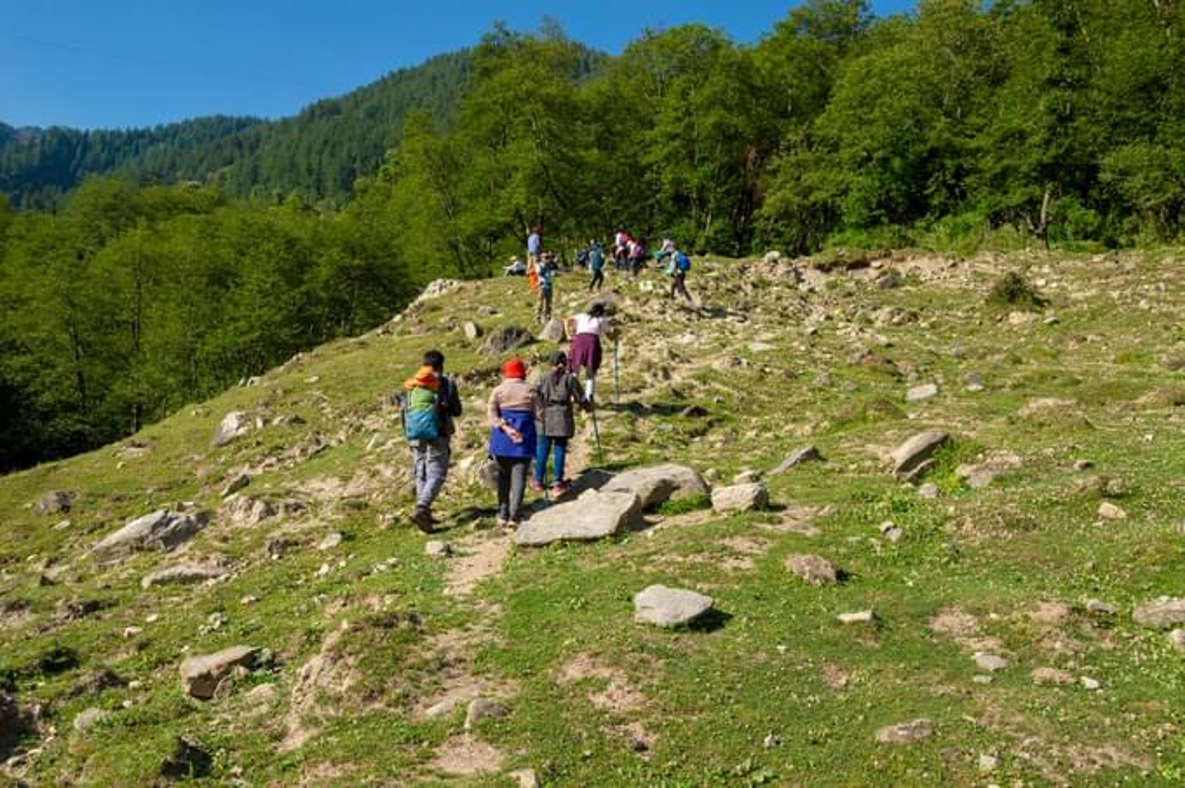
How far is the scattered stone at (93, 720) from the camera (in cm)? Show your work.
Edge pixels: (74, 728), (106, 710)
True size ≈ 37.8 cm
Apparent size = sqrt((106 - 74)^2 + (728 - 710)^2) = 37 px
Focal length ≈ 800 px
Distance from the camera = focal length * true size / apparent size = 800 * 37.8 / 37 = 817.3 cm
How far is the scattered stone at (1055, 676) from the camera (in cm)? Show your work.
Edge pixels: (1031, 673), (1074, 678)
True size ≈ 37.8 cm
Apparent size = sqrt((1074 - 1031)^2 + (678 - 673)^2) = 43 px
Distance from the camera = focal length * true size / apparent size = 800 * 37.8 / 43 = 703.3 cm
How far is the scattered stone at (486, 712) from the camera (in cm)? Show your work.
Edge pixels: (463, 725), (503, 706)
True size ≈ 39.9 cm
Apparent size = sqrt((503 - 463)^2 + (725 - 706)^2) = 44 px
Distance from the camera = focal length * true size / apparent size = 800 * 39.9 / 44 = 725.5 cm
